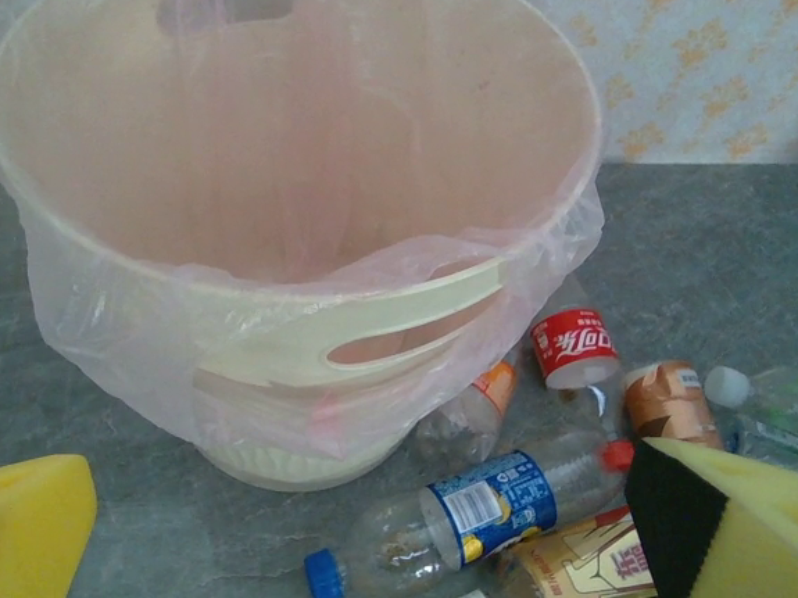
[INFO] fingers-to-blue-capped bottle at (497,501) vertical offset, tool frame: 22.9 cm down
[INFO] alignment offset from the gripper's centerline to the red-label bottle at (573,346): 17.6 cm right, 18.1 cm down
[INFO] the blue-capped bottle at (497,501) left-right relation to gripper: right
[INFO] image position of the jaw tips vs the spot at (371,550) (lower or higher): higher
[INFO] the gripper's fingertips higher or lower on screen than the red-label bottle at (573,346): lower
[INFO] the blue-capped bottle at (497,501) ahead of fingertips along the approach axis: 19.2 cm
